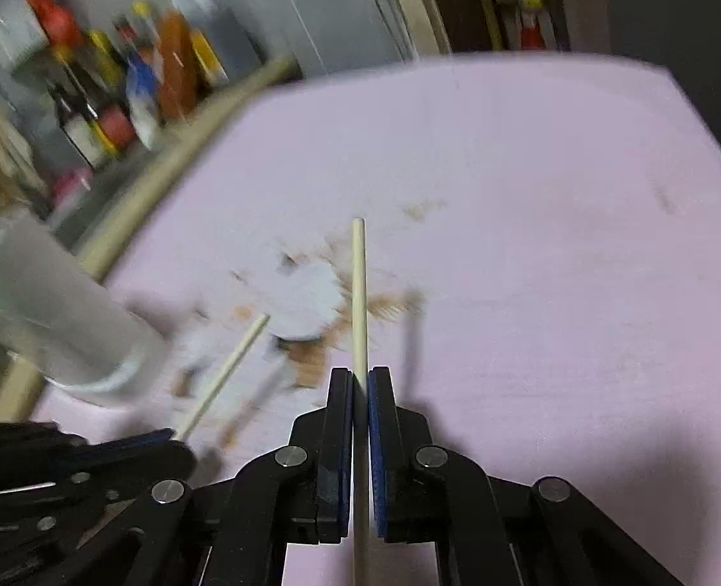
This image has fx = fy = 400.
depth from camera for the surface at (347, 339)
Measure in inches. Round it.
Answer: About 7 inches.
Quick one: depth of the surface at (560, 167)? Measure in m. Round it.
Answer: I'd estimate 0.20 meters.
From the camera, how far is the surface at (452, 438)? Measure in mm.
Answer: About 135 millimeters from the camera.
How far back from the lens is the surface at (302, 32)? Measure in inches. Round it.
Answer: The surface at (302, 32) sits about 22 inches away.
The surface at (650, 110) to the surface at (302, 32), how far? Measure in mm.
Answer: That's roughly 562 millimeters.
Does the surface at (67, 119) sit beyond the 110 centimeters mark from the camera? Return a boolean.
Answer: False
